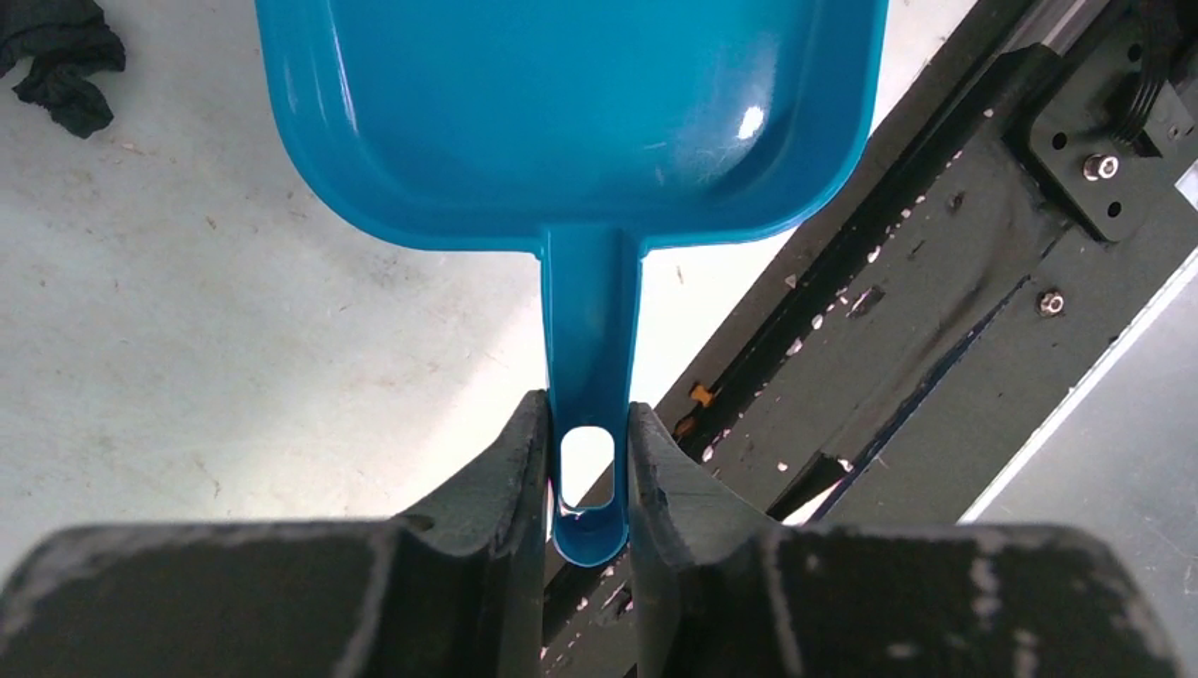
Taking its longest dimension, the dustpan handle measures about 78 mm.
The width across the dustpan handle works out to 17 mm.
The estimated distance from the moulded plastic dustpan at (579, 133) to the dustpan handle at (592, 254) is 29 mm.
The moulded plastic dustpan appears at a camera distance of 135 mm.
